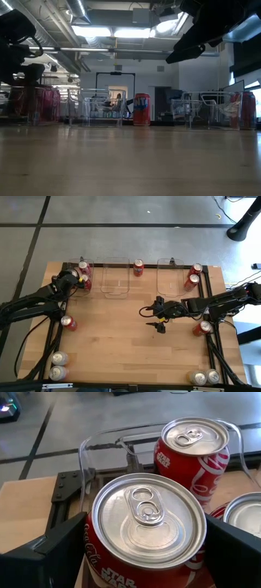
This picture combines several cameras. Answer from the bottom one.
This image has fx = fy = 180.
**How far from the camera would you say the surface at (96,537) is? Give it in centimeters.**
7.8 centimeters

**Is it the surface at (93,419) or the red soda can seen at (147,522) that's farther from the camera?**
the surface at (93,419)

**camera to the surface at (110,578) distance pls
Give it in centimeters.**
7.6 centimeters

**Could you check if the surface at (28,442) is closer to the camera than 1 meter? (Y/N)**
N

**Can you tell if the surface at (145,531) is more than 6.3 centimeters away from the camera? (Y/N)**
Y

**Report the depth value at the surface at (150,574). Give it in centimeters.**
7.2 centimeters

